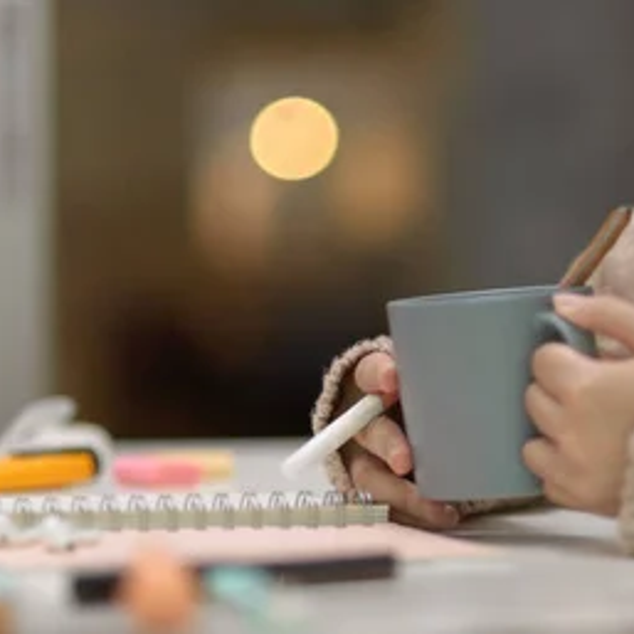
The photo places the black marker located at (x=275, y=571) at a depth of 105.9 centimetres.
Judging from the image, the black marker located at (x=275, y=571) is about 11.9 centimetres long.
